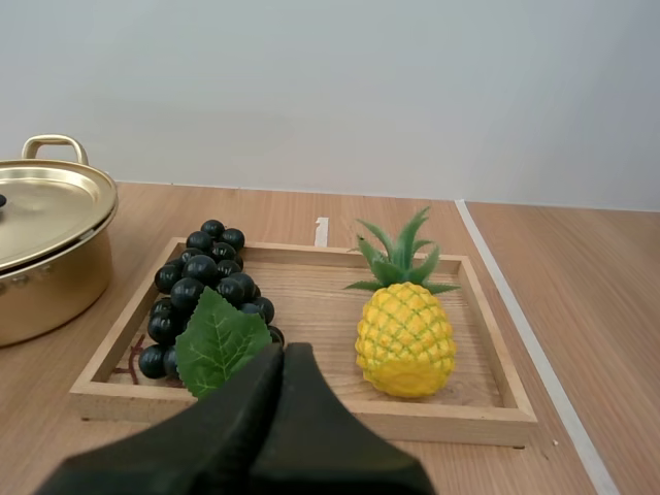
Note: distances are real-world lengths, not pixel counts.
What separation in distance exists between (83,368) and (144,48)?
1.037ft

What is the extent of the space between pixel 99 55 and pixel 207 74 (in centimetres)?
11.0

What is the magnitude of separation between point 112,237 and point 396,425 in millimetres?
320

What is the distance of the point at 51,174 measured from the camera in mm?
334

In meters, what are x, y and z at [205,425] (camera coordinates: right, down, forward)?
(-0.021, 0.028, 0.065)

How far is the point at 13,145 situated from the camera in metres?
0.47

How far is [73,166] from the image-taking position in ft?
1.11

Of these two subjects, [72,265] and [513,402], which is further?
[72,265]

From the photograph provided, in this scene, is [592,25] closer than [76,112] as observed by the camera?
Yes

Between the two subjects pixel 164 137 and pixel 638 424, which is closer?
pixel 638 424

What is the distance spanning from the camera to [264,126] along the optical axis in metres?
0.45

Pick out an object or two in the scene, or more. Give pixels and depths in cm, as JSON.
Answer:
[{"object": "wooden tray", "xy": [320, 332], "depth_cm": 28.9}, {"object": "green leaf", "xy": [221, 339], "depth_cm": 22.0}, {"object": "small yellow pineapple", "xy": [405, 335], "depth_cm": 21.7}]

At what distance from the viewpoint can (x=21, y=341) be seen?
0.28 m

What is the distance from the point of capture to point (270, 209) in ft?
1.48

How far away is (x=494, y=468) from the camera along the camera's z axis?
22.2 centimetres

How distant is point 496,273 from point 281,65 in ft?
0.97

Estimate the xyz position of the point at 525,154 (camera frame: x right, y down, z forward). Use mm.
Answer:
(221, -112, 456)

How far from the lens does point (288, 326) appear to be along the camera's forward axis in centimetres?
29.2
